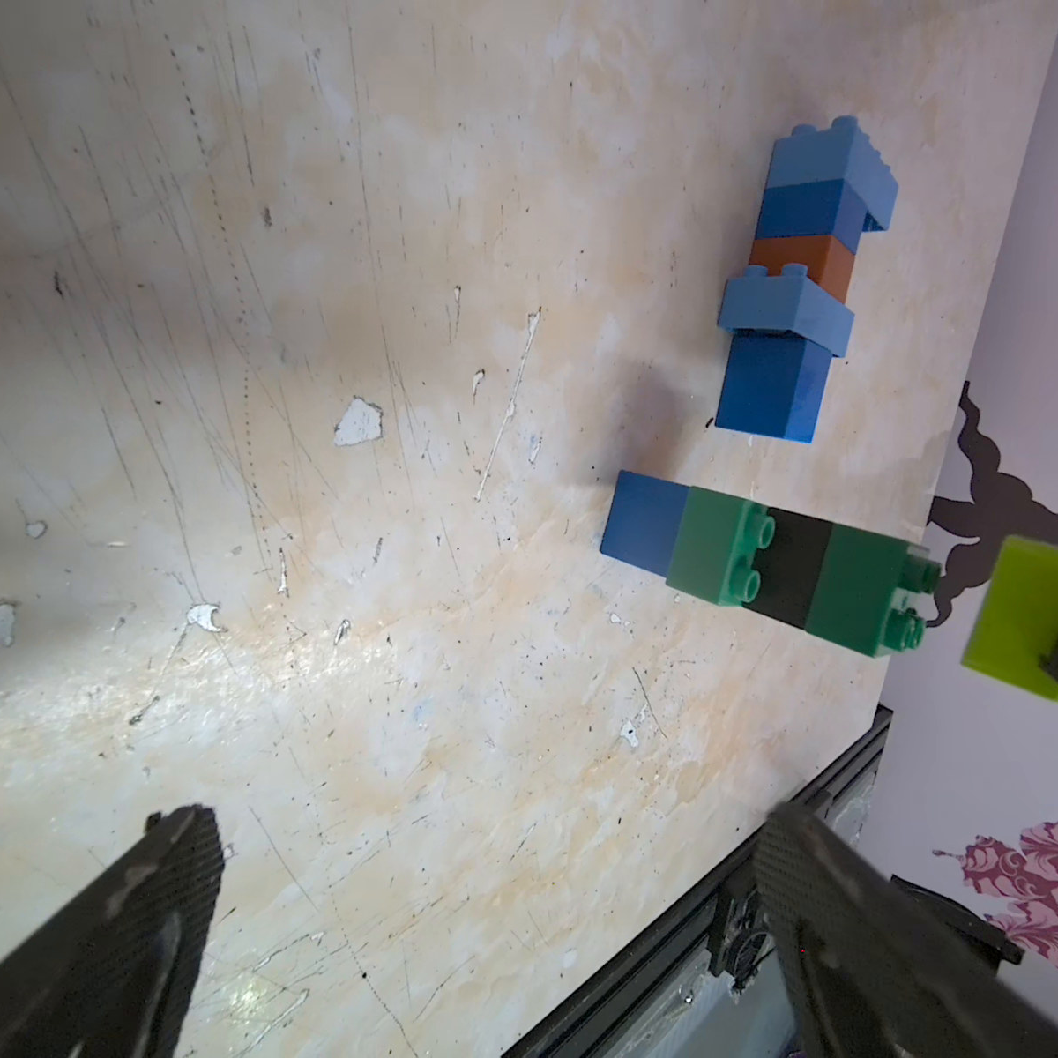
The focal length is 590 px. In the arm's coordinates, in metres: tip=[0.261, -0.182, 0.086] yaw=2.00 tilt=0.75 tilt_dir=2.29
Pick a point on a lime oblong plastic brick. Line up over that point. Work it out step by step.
Lime oblong plastic brick: at (1048, 582)
Where the gripper would land: (286, 661)
Error right in the picture ≈ 0.127 m
Error up in the picture ≈ 0.022 m
Picture right, in the arm's axes = (cos(yaw), sin(yaw)) = (cos(2.00), sin(2.00)) = (-0.416, 0.909)
Picture up, in the arm's axes = (-sin(yaw), cos(yaw)) = (-0.909, -0.416)
Move = error right × picture right + error up × picture up = 0.127 × (-0.416, 0.909) + 0.022 × (-0.909, -0.416) = (-0.073, 0.106) m
Goal = tip + move = (0.261, -0.182) + (-0.073, 0.106) = (0.188, -0.076) m
Distance to move = √((-0.073)² + 0.106²) = 0.129 m
Lined up before moving (within 0.02 m)? 0.129 ≥ 0.02, so no
